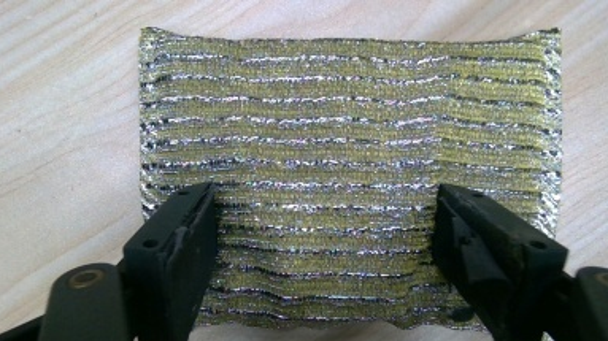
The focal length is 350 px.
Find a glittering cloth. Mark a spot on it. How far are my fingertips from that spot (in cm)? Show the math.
Where the fingertips would meet: at (326, 213), depth: about 11.4 cm
Glittering cloth: at (326, 126), depth: about 9.5 cm
Ahead = object depth - fingertip depth = 9.5 - 11.4 = -1.9 cm
Right of the fingertips: about -0.2 cm
Down from the fingertips: about -2.5 cm
Distance = sqrt(ahead^2 + right^2 + down^2) = sqrt((-1.9)^2 + (-0.2)^2 + (-2.5)^2) = 3.1 cm
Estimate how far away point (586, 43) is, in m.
0.116
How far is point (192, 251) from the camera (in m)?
0.076
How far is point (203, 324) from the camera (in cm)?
10.7
